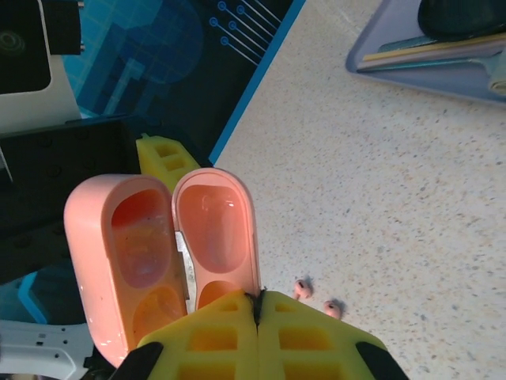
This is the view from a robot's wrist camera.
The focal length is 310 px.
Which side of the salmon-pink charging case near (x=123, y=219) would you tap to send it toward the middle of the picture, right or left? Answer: left
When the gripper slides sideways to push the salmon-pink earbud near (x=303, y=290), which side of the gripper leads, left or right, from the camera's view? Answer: right
